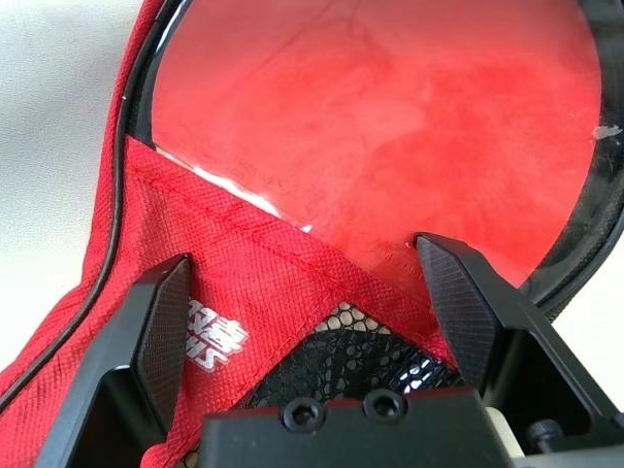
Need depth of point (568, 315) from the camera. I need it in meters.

Roughly 0.162 meters.

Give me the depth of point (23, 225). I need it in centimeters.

Somewhere near 15.2 centimeters.

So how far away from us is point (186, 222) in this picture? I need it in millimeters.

That's 140 millimeters.

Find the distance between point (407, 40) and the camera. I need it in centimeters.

Around 15.9 centimeters.

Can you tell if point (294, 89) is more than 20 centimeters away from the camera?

no

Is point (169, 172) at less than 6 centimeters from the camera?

no

